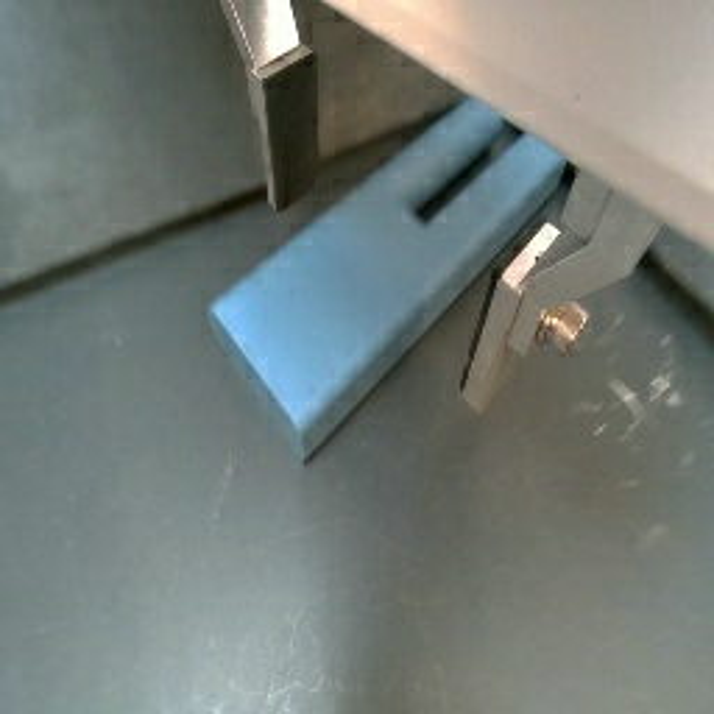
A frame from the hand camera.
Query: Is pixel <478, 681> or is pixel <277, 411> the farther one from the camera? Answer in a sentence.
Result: My answer is pixel <277, 411>.
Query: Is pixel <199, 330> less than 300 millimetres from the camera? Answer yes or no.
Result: yes
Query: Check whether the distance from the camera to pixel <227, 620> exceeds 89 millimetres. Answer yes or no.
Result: yes
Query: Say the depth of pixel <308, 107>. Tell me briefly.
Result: Around 142 millimetres.
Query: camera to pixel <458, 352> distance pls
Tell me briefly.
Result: Approximately 163 millimetres.
